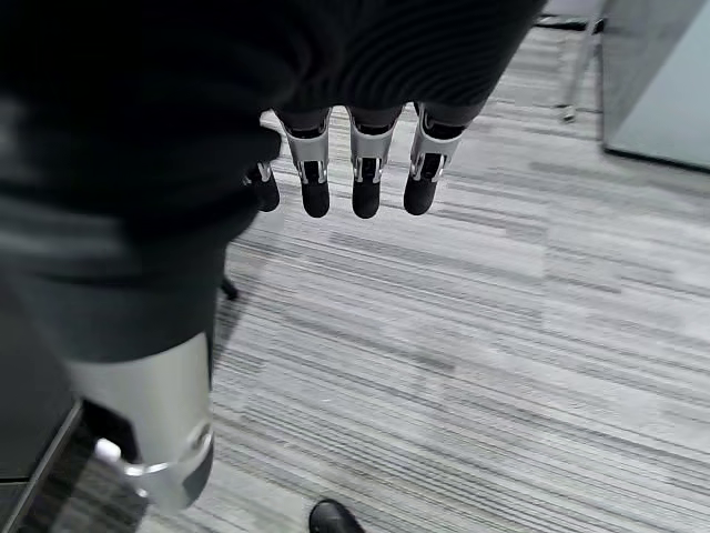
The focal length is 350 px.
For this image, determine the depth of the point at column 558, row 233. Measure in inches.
27.5 in
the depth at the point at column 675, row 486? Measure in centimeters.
48.6 cm
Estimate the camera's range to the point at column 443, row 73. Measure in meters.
0.072 m
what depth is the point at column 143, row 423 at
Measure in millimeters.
72 mm
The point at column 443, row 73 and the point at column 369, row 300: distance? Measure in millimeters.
607 mm
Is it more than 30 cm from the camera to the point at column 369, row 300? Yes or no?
yes
